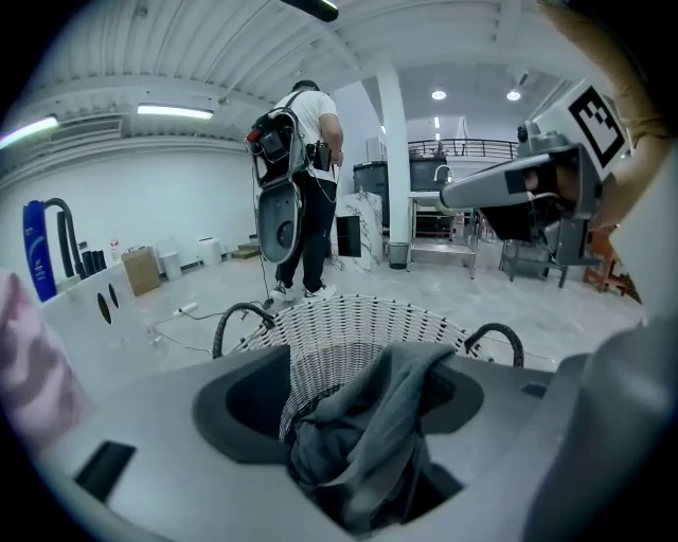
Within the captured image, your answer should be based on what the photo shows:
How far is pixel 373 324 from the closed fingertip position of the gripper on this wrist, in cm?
28.3

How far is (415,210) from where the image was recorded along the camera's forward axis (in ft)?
5.58

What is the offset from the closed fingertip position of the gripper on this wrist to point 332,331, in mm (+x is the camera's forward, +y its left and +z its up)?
(279, 33, -102)

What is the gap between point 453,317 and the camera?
84.1cm

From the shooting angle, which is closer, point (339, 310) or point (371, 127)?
point (339, 310)

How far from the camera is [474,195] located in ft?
0.35

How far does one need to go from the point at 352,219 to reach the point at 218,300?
58.47 inches

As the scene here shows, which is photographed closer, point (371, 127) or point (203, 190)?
point (203, 190)

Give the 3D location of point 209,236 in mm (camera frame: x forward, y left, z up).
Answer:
(2797, 2823, 725)

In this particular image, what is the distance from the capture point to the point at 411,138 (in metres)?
5.56

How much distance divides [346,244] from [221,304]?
130.9 centimetres

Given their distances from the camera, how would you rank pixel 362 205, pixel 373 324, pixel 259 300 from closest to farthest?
pixel 373 324 < pixel 259 300 < pixel 362 205

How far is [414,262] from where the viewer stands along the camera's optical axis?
191.2 centimetres

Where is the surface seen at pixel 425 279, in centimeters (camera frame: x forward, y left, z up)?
(138.7, -77.2, -8.8)

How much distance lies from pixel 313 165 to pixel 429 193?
106.8 centimetres

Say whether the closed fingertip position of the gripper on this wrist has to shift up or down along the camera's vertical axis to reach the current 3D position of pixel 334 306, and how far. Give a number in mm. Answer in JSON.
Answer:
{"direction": "down", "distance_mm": 33}

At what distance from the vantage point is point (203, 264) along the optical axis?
105.40 inches

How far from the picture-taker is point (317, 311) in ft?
1.21

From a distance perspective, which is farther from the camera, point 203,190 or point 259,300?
point 203,190

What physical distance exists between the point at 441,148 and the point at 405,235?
6.76 m

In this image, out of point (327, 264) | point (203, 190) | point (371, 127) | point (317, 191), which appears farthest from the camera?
point (371, 127)

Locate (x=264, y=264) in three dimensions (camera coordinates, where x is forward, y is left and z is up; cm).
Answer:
(234.3, 120.8, 10.1)

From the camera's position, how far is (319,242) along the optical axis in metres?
1.01

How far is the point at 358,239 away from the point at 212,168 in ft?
11.93

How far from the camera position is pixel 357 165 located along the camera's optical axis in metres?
2.01

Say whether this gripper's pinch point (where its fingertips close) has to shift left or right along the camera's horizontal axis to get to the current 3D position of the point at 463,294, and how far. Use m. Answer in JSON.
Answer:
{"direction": "right", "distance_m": 0.933}

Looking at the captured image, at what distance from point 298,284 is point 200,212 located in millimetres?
2992
